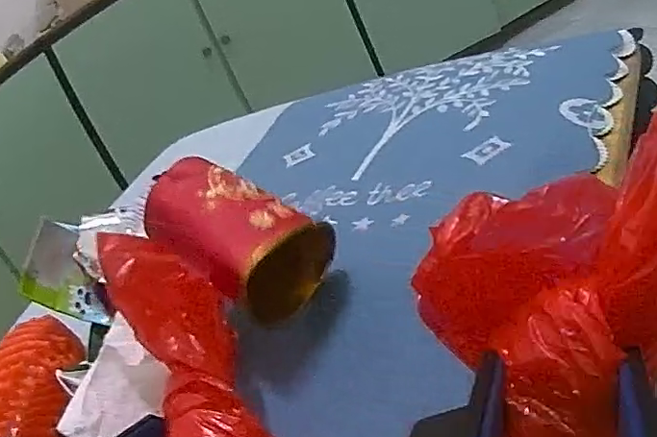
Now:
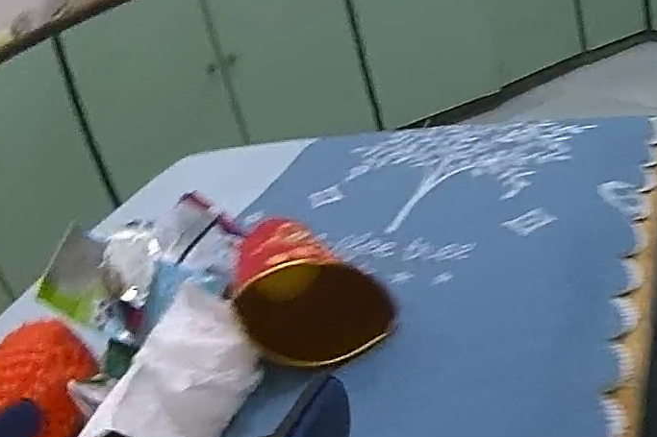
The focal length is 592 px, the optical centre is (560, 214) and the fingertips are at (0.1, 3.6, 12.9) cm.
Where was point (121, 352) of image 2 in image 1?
[102, 334]
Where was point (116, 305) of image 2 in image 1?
[94, 290]
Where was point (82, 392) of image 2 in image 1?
[66, 379]
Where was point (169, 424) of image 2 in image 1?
[137, 398]
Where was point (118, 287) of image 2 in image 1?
[94, 272]
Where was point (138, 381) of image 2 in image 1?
[105, 362]
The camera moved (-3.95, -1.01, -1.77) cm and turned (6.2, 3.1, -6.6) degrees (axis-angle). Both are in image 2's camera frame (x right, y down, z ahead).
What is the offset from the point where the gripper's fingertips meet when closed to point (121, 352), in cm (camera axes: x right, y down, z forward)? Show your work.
Same point in image 1: (102, 334)
Lens distortion: too large to triangulate
Depth ≈ 23.9 cm
Right of the camera ≈ -22.8 cm
Down from the camera ≈ 7.2 cm
From the fingertips = (right, down, depth) - fingertips = (-22.8, 7.2, 23.9) - (0.1, 3.6, 12.9) = (-22.9, 3.6, 11.0) cm
Would the fingertips close on that exact spot? no
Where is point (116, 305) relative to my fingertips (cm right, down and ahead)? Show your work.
Same point in image 1: (94, 290)
Lens distortion: too large to triangulate
Depth ≈ 24.4 cm
Right of the camera ≈ -23.4 cm
Down from the camera ≈ 4.8 cm
From the fingertips = (right, down, depth) - fingertips = (-23.4, 4.8, 24.4) - (0.1, 3.6, 12.9) = (-23.5, 1.2, 11.5) cm
Would the fingertips close on that exact spot? no
